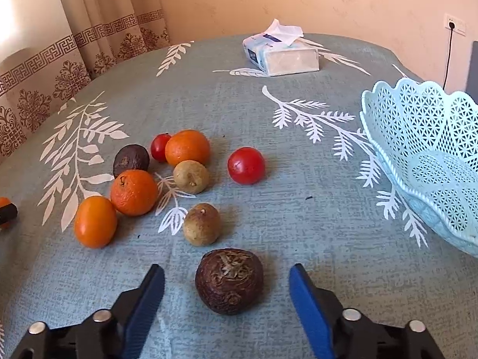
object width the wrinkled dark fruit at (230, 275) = 3.7 cm
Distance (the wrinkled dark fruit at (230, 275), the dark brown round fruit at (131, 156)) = 14.6 cm
